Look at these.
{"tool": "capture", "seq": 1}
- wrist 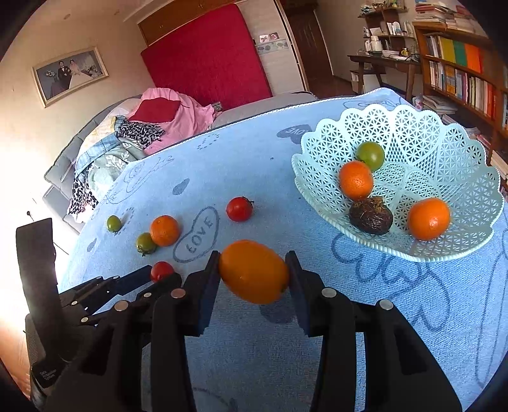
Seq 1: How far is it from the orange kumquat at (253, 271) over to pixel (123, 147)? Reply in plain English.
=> Around 121.4 cm, point to point.
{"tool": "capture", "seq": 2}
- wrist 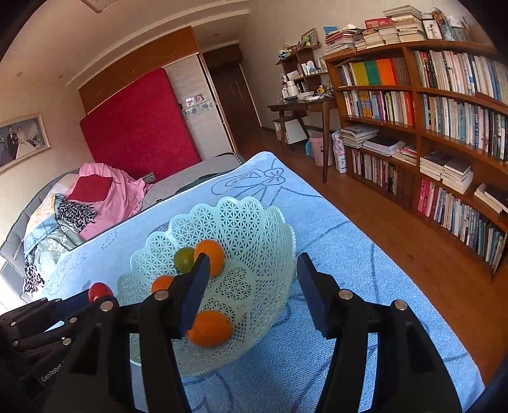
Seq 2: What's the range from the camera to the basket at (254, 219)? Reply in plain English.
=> The camera is 22.7 cm from the basket at (254, 219).
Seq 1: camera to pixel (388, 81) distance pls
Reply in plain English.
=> The camera is 163.8 cm from pixel (388, 81).
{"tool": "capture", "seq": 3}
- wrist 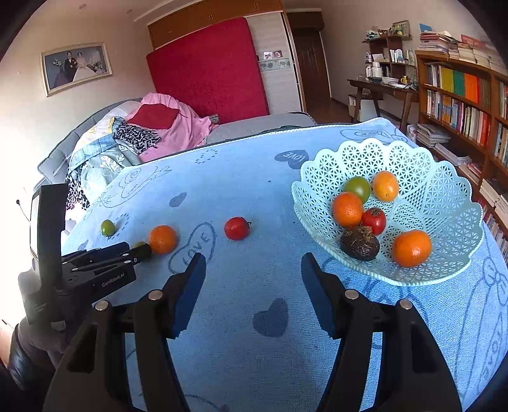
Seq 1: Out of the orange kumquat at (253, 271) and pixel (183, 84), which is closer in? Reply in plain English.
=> That would be the orange kumquat at (253, 271).
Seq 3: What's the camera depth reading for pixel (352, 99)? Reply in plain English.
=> It's 227.0 cm away.
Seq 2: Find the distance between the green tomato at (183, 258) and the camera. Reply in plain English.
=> It's roughly 22.3 cm from the lens.
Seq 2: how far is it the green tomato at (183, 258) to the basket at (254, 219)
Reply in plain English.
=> Just about 9.8 cm.
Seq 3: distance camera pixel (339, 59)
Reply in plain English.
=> Maybe 289.0 cm.
